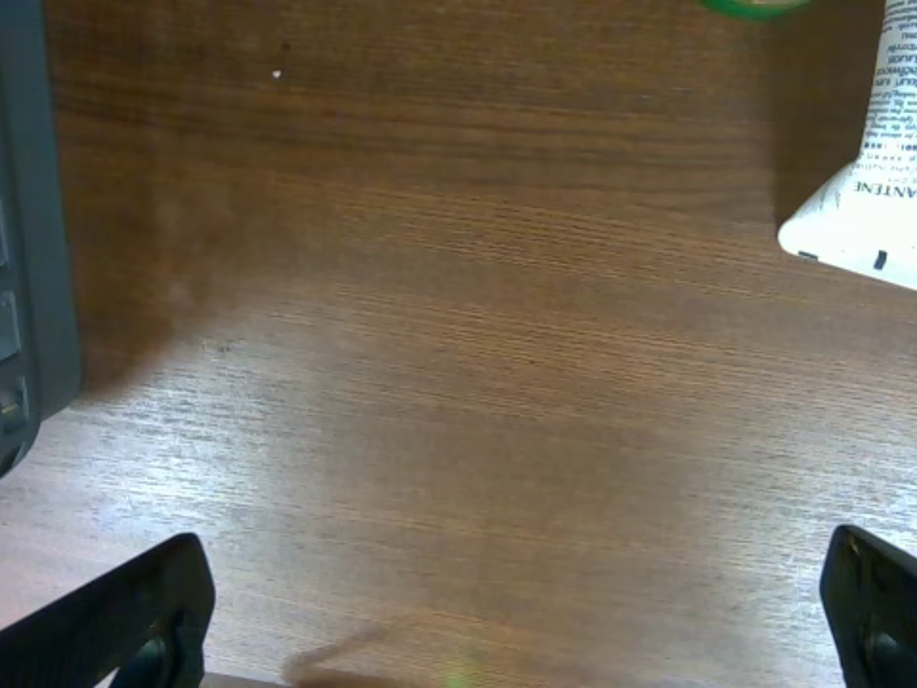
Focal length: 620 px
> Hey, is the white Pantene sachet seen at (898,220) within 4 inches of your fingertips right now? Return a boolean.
false
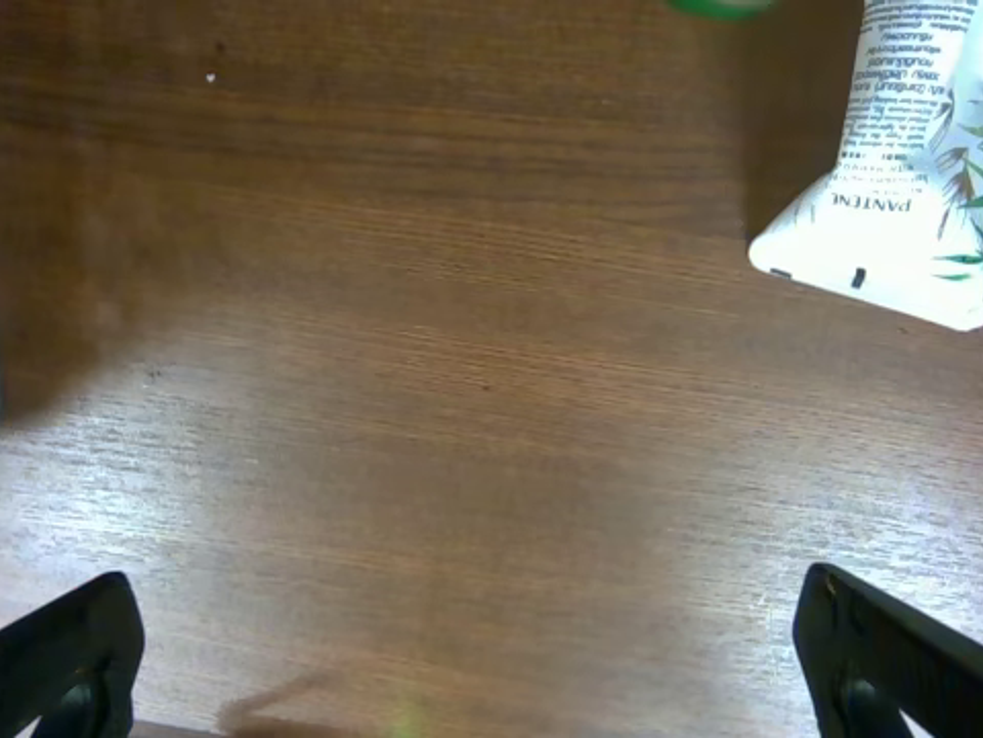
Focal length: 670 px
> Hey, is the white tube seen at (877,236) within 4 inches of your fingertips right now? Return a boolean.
false
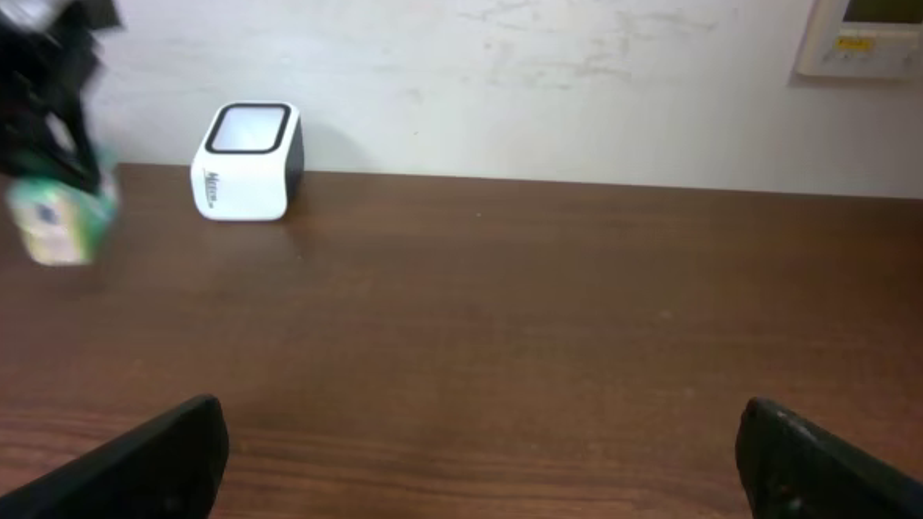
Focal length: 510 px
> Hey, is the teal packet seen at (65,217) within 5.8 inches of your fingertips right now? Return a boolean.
false
